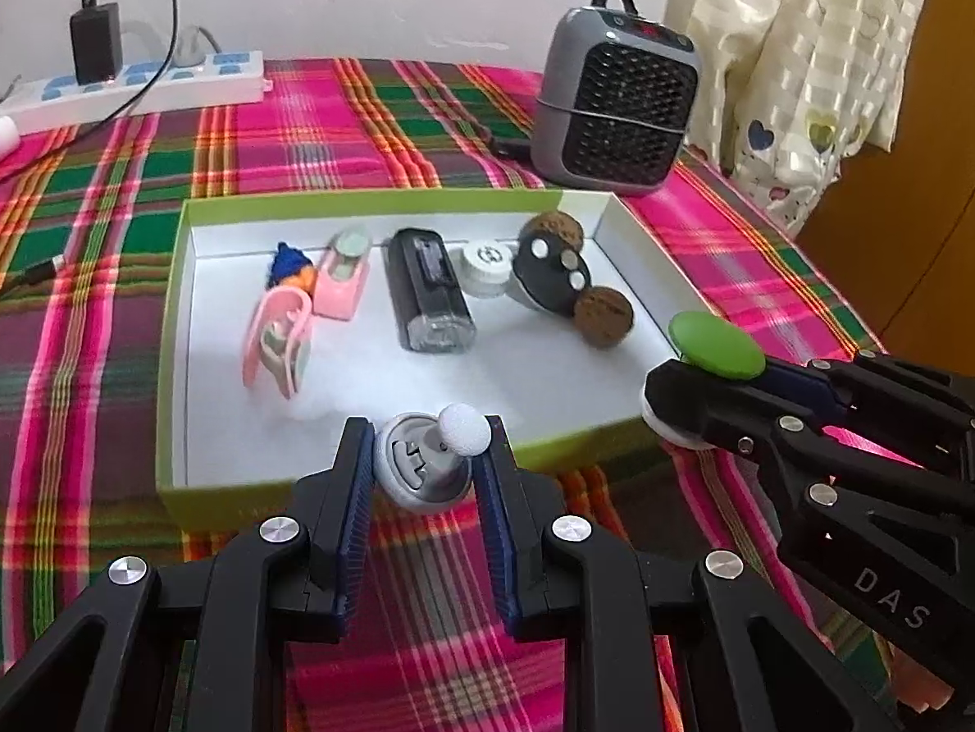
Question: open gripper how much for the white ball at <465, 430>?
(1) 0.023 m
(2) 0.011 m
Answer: (2) 0.011 m

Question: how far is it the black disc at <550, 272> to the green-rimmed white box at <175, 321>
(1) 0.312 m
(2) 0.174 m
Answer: (2) 0.174 m

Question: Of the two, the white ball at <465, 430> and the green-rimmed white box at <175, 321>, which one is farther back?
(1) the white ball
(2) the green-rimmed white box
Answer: (2) the green-rimmed white box

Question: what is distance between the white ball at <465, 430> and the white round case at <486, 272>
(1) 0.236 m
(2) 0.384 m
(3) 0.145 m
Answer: (3) 0.145 m

